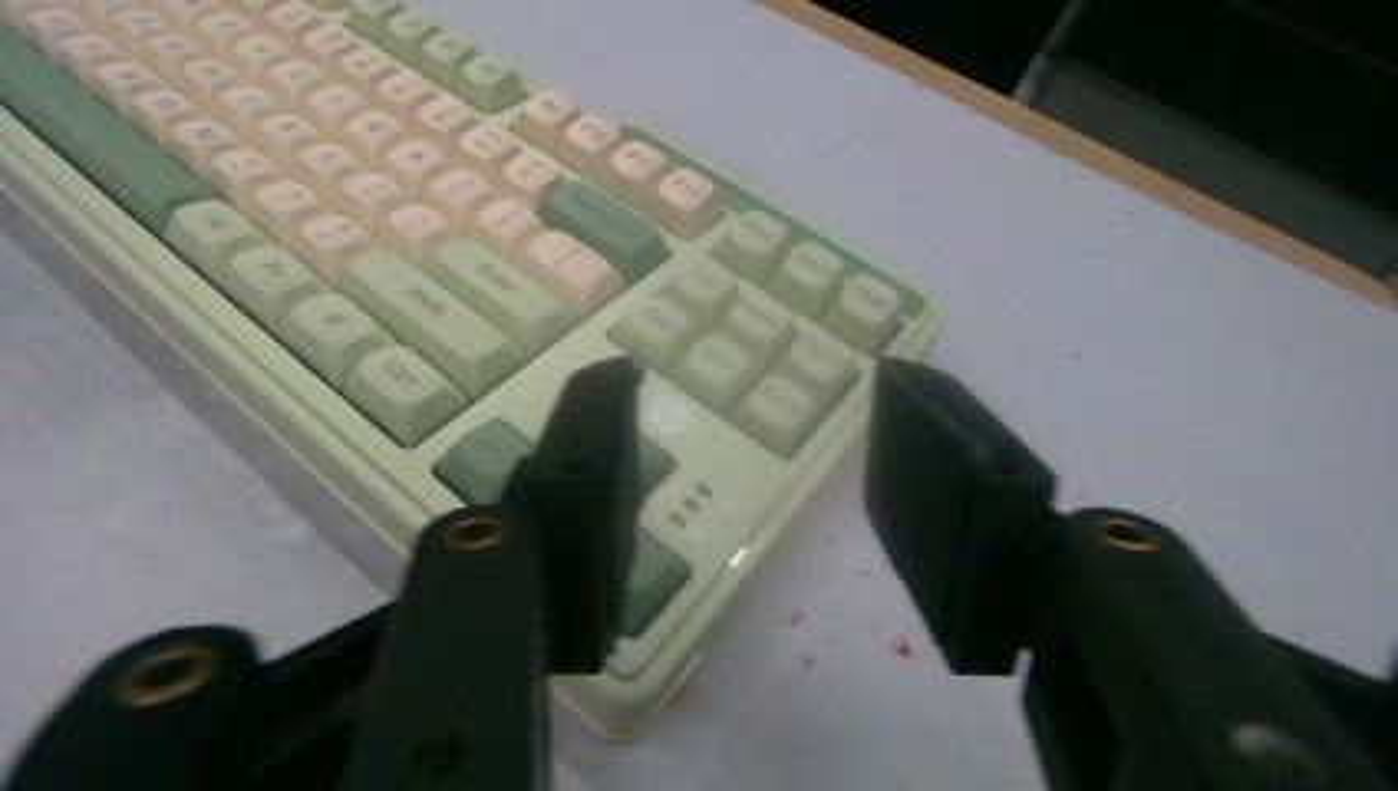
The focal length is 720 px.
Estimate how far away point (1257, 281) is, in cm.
34.1
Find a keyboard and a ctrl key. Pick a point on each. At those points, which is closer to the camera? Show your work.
Keyboard: pixel (394, 238), depth ≈ 19.2 cm
Ctrl key: pixel (400, 390), depth ≈ 15.9 cm
Depths: 15.9 < 19.2
Closer: ctrl key
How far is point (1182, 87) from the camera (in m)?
1.359
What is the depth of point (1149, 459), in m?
0.242
